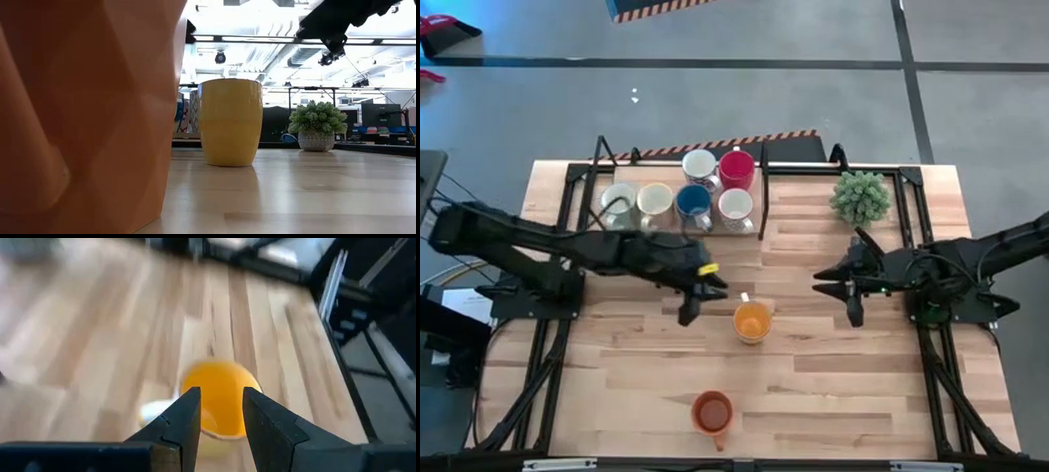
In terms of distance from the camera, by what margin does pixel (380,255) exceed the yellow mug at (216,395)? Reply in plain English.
Close to 2.123 meters.
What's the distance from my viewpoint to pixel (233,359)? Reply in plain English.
Close to 0.388 meters.
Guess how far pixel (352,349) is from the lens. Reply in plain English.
Approximately 2.151 meters.
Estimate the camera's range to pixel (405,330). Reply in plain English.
Around 2.152 meters.
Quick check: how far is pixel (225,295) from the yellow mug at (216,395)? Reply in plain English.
Close to 0.289 meters.
